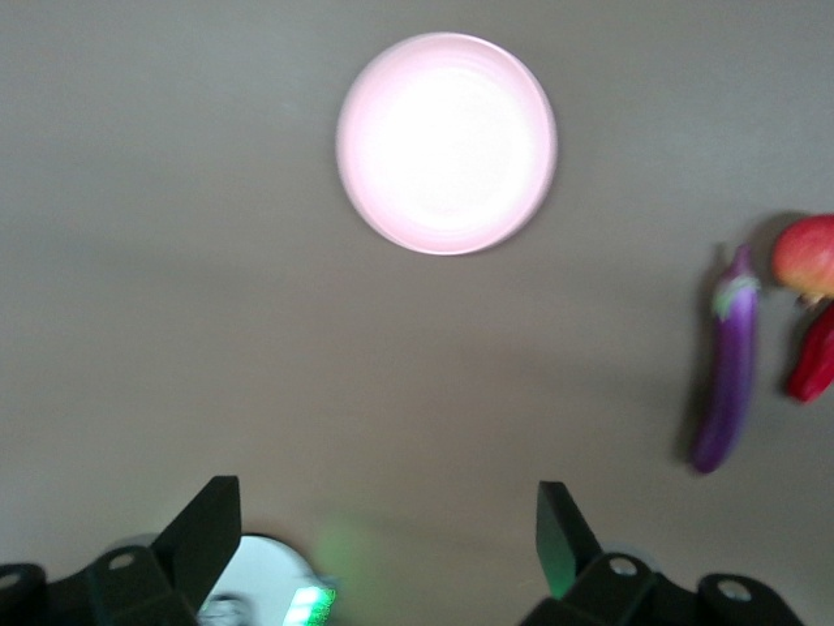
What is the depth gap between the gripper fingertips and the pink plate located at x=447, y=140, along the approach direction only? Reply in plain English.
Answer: The pink plate located at x=447, y=140 lies ahead of the gripper tips, along the gripper axis, by 0.336 m.
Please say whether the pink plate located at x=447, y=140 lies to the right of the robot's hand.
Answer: yes
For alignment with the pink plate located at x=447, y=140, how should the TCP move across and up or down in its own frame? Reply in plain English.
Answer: The sideways and vertical offset from the gripper's axis to the pink plate located at x=447, y=140 is 0.035 m right and 0.204 m up.
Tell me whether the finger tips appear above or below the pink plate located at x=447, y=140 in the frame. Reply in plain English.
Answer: The finger tips appear below the pink plate located at x=447, y=140 in the frame.
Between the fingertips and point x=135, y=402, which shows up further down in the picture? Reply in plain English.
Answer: In the picture, the fingertips appear further down.
